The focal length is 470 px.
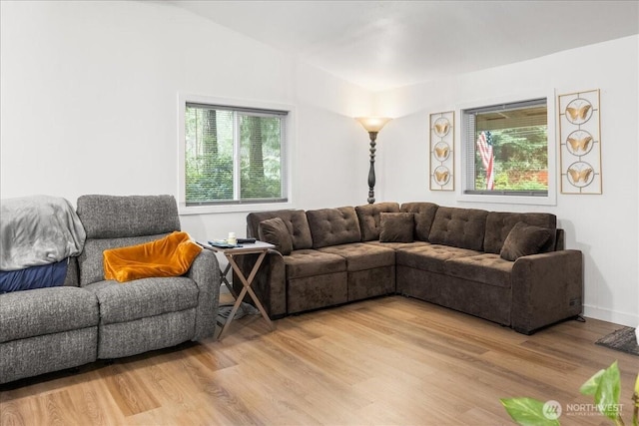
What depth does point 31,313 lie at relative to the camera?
2.65 meters

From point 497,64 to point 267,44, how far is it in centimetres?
234

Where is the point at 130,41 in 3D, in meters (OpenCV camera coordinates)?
(-1.68, -1.52, 4.21)

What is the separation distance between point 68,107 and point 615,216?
4580mm

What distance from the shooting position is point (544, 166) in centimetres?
443

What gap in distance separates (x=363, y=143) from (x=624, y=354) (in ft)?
12.0

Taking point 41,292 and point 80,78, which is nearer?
point 41,292

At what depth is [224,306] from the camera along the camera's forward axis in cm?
434

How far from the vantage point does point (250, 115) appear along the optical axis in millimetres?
5031

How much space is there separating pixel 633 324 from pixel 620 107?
1737 mm

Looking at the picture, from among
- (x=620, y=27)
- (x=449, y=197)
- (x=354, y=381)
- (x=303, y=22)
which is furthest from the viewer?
(x=449, y=197)

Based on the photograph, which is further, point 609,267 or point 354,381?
point 609,267

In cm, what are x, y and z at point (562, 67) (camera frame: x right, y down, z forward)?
(213, -128, 415)

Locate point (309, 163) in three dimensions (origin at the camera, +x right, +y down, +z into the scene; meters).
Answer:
(-0.12, -0.57, 5.41)

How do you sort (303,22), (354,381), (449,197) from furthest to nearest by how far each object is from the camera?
(449,197)
(303,22)
(354,381)

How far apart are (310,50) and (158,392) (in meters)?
3.65

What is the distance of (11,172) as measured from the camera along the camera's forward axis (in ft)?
12.1

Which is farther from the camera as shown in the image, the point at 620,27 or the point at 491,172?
the point at 491,172

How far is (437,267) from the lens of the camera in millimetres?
4316

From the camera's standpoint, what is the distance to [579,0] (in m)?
3.30

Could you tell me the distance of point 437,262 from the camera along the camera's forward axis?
4.32 m

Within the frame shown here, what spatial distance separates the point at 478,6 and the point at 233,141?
263 centimetres

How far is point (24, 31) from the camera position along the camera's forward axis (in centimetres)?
372
